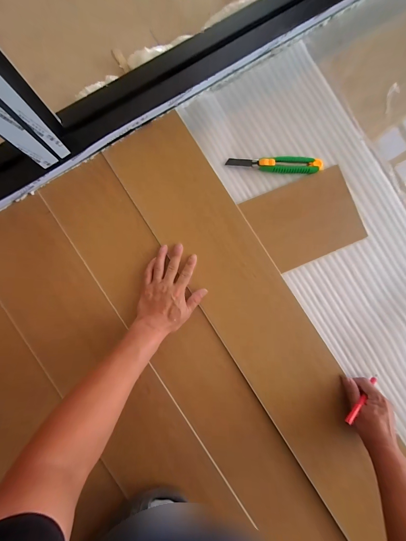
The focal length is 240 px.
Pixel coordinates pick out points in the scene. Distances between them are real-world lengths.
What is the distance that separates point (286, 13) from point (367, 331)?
716mm

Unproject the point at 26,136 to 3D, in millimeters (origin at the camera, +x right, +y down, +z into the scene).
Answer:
(-278, -211, 376)

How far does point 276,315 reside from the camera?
1.663 ft

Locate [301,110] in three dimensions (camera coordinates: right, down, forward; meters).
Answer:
(0.222, -0.364, 0.541)

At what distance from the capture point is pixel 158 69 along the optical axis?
0.49 meters

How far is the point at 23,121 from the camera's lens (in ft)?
1.15

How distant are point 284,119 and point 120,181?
0.39 meters

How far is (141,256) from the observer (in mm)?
501

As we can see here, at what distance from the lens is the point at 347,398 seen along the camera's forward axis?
49.3 centimetres

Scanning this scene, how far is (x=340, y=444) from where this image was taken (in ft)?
1.60

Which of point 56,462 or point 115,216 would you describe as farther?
point 115,216

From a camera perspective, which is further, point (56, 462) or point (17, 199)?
point (17, 199)

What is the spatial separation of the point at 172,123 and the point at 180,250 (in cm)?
27.8

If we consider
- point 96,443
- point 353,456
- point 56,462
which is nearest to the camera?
point 56,462

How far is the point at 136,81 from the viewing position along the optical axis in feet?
1.60

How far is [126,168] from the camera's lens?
50.5 cm

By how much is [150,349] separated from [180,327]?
0.09 m

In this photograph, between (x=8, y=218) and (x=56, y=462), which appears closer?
(x=56, y=462)

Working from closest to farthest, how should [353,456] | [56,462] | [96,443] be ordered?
[56,462] → [96,443] → [353,456]

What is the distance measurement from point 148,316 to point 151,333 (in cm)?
4.2

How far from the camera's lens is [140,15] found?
50.2 centimetres

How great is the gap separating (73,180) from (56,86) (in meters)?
0.22

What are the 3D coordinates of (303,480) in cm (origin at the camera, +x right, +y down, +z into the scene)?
(21.3, 44.7, 50.9)
